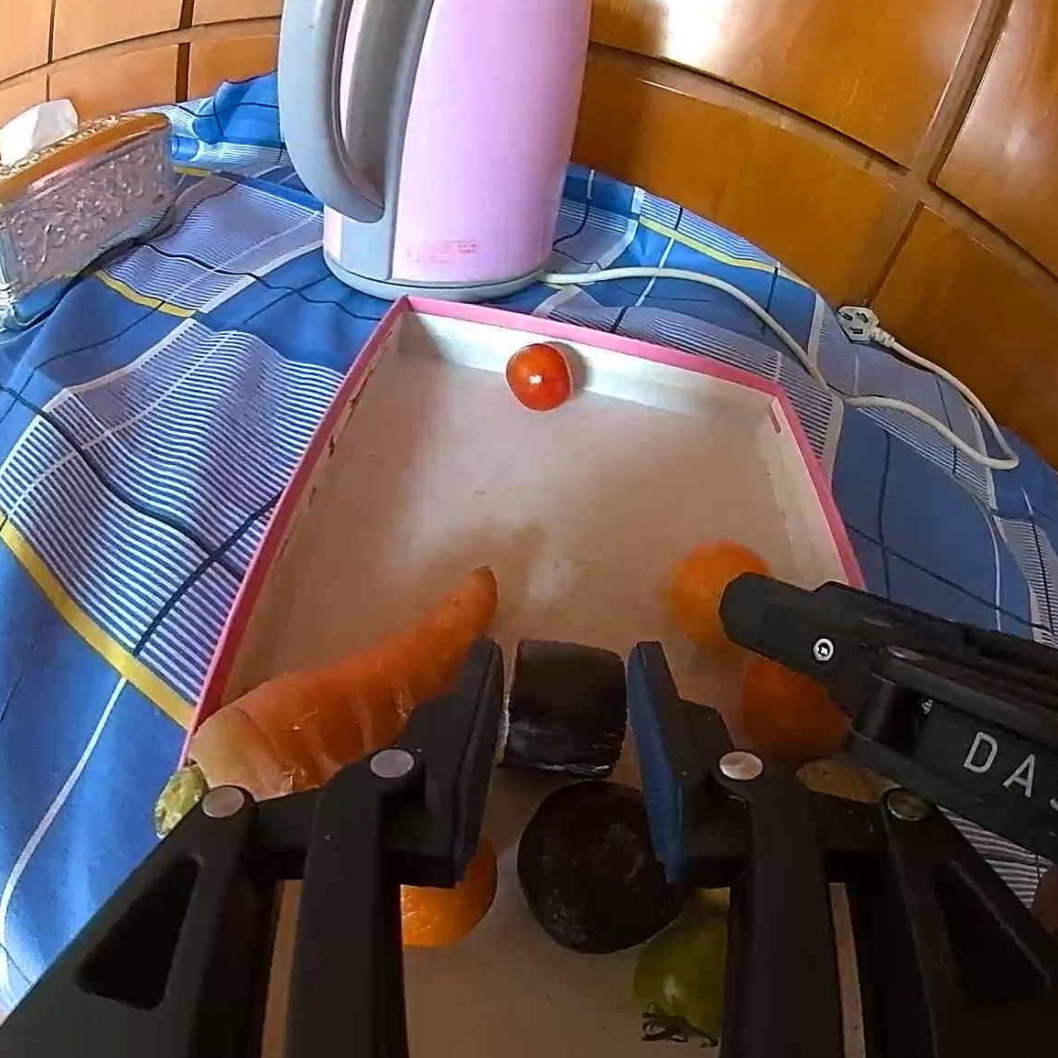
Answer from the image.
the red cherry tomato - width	0.026 m
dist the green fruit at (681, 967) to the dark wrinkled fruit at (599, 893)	0.026 m
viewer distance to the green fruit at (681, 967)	0.089 m
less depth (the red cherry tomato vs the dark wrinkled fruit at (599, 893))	the dark wrinkled fruit
